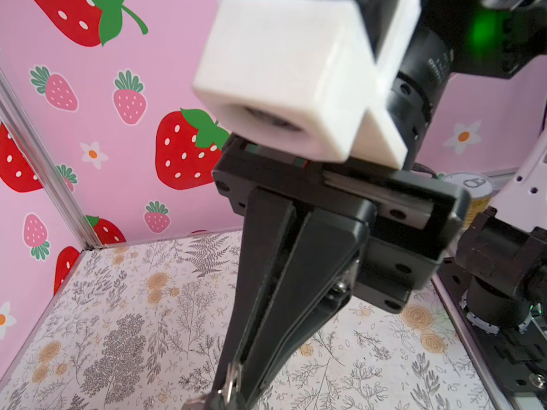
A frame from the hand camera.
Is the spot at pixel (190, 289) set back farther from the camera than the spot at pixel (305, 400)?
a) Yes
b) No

a

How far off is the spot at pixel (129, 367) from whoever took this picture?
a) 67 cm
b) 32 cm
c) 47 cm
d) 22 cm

c

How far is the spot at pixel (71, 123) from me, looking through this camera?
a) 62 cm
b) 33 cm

a

